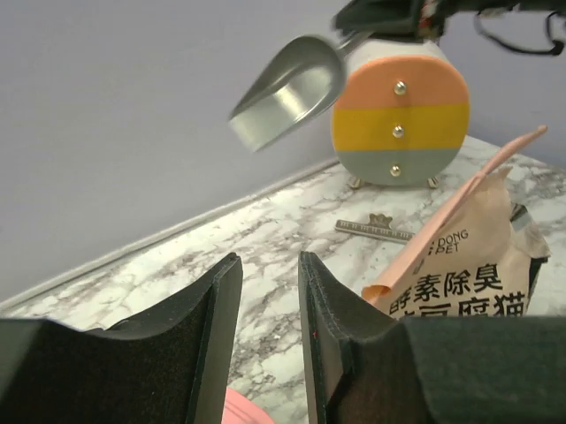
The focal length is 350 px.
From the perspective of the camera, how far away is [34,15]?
1.474 feet

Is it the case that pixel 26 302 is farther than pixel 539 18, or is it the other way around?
pixel 539 18

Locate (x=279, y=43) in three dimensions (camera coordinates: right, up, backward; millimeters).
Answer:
(-12, 318, -633)

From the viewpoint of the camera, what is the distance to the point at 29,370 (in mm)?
31

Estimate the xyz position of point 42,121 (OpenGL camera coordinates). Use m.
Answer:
(-0.362, 0.142, -0.509)

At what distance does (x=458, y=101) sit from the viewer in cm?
55.6

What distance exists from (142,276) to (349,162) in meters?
0.428

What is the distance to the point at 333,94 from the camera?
14.55 inches

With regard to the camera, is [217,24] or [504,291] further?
[217,24]

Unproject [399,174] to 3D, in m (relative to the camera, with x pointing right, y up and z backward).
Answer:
(0.213, 0.080, -0.652)

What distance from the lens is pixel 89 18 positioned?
0.479 meters

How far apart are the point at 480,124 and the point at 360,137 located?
393mm

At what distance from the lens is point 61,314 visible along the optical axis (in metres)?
0.556

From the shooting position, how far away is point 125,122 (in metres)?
0.566

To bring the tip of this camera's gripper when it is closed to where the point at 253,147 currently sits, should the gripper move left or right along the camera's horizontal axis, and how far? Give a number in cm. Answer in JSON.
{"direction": "left", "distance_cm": 3.0}

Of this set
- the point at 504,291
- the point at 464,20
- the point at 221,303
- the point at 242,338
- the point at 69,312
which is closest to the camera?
the point at 221,303

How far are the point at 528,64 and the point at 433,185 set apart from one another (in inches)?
12.22

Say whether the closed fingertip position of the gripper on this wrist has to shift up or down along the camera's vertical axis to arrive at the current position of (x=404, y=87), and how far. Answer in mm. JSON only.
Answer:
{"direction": "up", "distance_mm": 225}

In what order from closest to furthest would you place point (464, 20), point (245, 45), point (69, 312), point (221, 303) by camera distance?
point (221, 303) → point (69, 312) → point (245, 45) → point (464, 20)

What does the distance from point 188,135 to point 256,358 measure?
1.327 ft

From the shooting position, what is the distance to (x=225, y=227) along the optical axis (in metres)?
0.674

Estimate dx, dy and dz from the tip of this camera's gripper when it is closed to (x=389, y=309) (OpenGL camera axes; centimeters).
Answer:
(8.3, -4.9, -10.3)

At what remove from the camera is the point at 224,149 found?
2.236 ft

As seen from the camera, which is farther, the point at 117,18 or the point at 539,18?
the point at 539,18

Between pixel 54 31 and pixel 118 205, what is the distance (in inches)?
11.13

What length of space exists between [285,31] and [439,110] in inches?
12.15

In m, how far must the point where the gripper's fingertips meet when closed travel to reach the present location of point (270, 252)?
0.455
